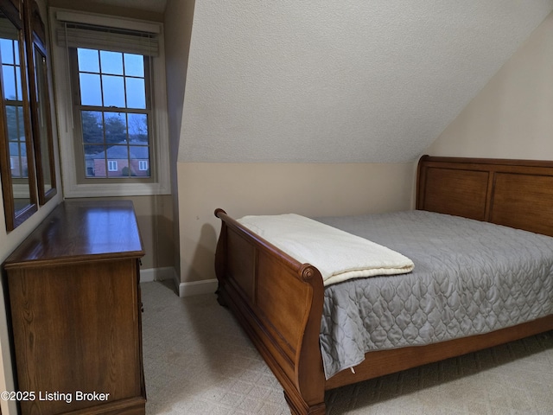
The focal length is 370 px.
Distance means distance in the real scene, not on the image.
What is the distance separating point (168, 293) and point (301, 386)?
1.87 metres

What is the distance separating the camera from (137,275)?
1.66m

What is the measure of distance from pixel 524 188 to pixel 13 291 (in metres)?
3.29

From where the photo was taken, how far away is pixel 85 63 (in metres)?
3.05

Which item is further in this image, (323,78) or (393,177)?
(393,177)

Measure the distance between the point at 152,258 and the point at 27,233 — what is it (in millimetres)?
1708

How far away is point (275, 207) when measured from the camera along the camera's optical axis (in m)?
3.34

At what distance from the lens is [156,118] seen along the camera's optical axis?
3256 mm

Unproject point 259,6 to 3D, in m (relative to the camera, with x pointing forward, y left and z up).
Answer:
(2.07, 0.09, 1.12)

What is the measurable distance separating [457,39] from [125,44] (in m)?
2.54

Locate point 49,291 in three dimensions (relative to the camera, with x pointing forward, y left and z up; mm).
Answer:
(1510, 917, -340)

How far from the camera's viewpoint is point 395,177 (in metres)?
3.82

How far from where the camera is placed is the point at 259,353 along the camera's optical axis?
85.7 inches

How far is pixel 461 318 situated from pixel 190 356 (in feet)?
5.08

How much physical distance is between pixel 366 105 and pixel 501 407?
2.17 m

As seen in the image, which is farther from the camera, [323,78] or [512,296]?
[323,78]

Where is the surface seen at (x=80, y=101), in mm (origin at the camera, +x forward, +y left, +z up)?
(3068, 1607, 869)

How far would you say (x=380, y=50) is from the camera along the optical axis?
2.55 m

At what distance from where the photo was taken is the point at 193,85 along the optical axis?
2418mm

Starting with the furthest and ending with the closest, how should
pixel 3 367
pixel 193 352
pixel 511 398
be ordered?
pixel 193 352
pixel 511 398
pixel 3 367

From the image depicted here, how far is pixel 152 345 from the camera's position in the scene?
237 centimetres

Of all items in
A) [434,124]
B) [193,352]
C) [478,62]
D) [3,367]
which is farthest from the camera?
[434,124]

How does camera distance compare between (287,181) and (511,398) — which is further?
(287,181)
